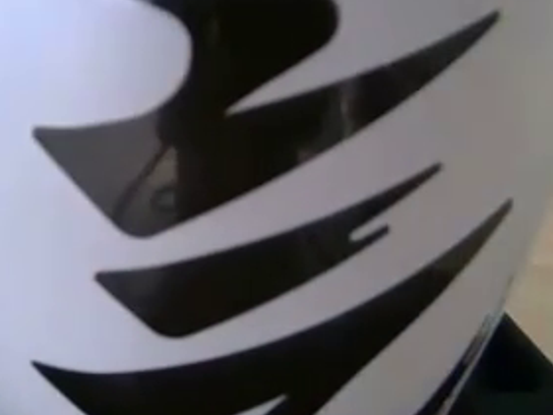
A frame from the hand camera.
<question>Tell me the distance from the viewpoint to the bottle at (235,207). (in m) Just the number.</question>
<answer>0.054</answer>
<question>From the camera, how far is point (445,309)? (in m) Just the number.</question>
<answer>0.067</answer>
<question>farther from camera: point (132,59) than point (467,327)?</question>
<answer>nope</answer>
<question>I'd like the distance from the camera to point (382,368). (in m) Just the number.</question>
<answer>0.067</answer>
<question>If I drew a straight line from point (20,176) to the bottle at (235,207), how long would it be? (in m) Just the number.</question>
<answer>0.018</answer>
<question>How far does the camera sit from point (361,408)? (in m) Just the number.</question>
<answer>0.069</answer>
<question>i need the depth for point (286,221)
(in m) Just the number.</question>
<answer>0.055</answer>
